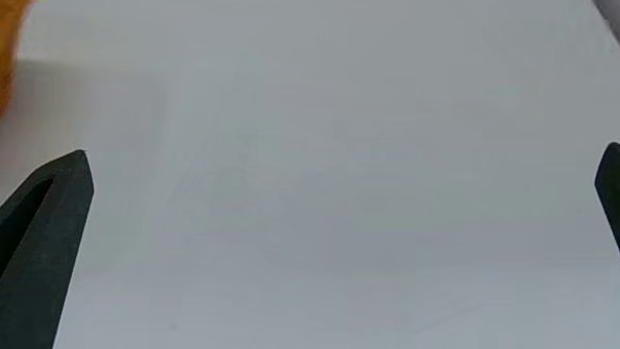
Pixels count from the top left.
The estimated depth of the spot at pixel (242, 109) from the camera is 464 mm.
The estimated depth of the spot at pixel (315, 338) from the camera is 324 mm.
The estimated depth of the spot at pixel (227, 13) from the camera is 569 mm.
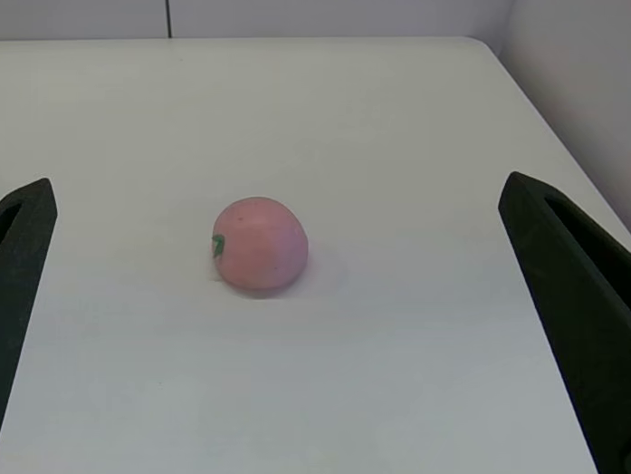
The estimated depth of the spot at pixel (64, 310) from the camera is 350 mm.
The estimated depth of the spot at pixel (504, 124) from the camera is 566 mm.
The estimated depth of the spot at pixel (234, 8) from the camera is 666 mm.
